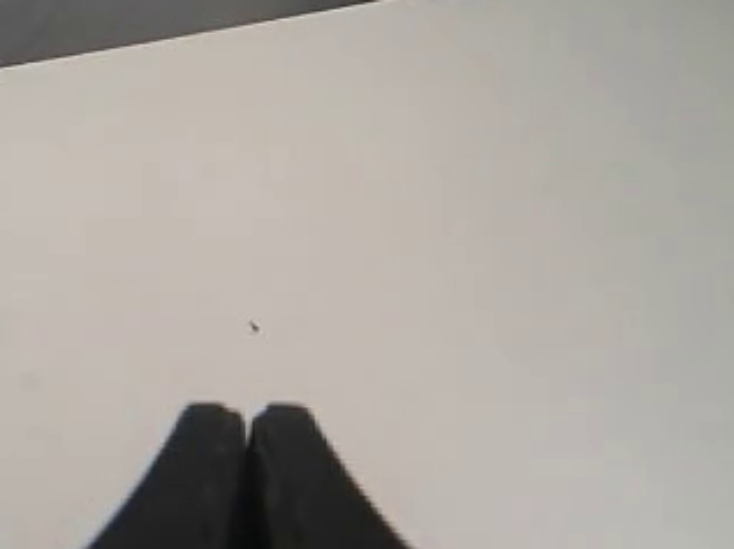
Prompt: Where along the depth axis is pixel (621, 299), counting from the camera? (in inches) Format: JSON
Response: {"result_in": 17.0}

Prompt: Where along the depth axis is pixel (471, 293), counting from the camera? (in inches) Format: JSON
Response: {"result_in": 17.5}

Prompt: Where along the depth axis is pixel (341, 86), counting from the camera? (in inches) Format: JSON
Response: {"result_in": 23.6}

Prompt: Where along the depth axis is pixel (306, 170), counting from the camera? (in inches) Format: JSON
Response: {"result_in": 21.0}

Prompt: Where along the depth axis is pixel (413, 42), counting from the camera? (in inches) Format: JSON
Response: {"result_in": 24.9}

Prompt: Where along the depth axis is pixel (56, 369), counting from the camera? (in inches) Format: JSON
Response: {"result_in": 16.8}

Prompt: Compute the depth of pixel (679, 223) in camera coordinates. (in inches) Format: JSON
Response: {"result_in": 18.4}

